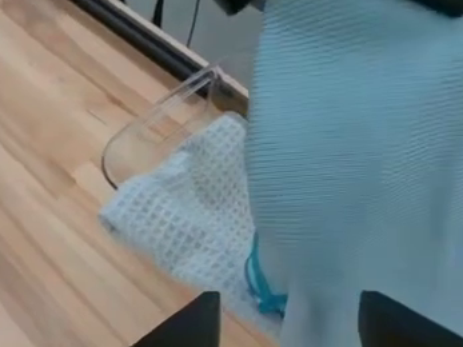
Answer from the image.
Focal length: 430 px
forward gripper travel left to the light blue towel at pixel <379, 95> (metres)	0.02
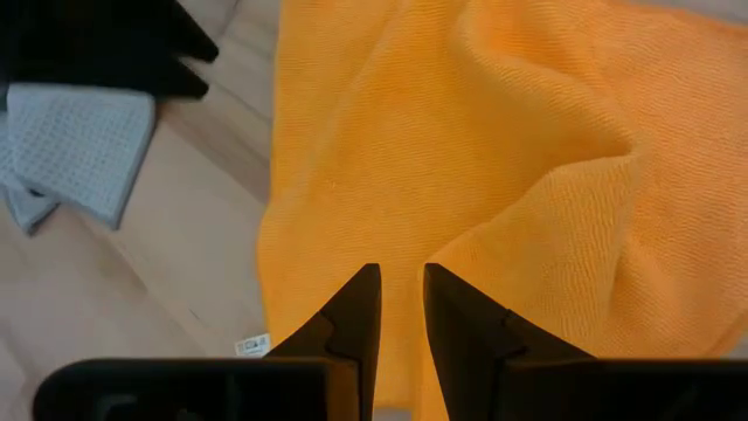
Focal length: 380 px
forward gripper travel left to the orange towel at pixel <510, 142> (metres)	0.11
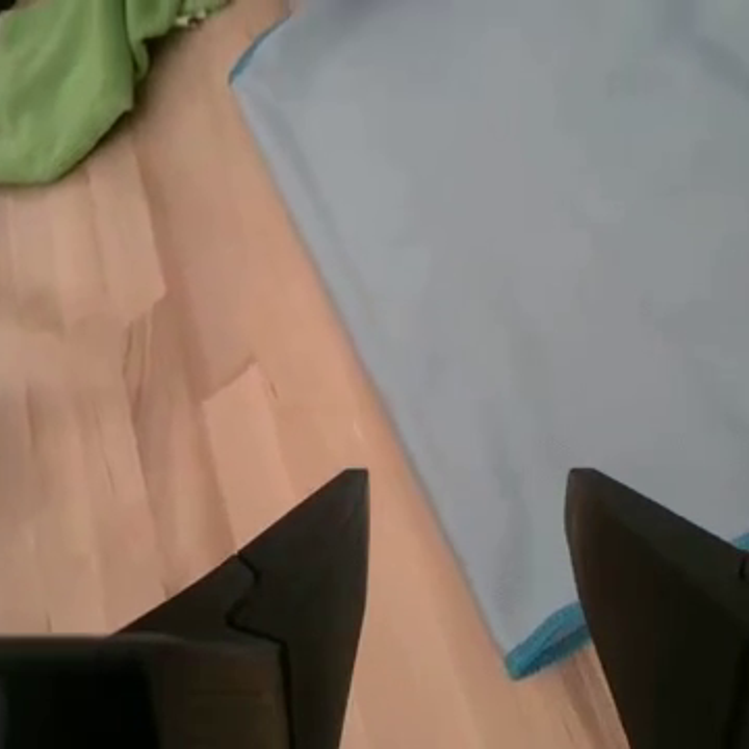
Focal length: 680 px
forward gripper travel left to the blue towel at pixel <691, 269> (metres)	0.14
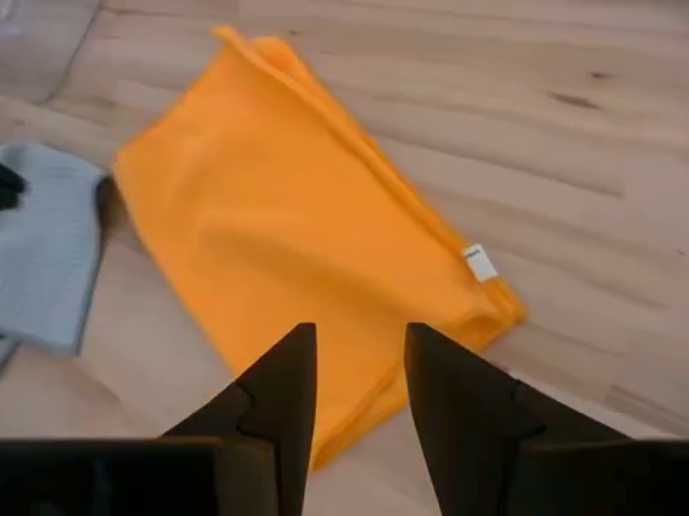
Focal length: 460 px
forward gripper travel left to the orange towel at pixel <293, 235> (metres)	0.21
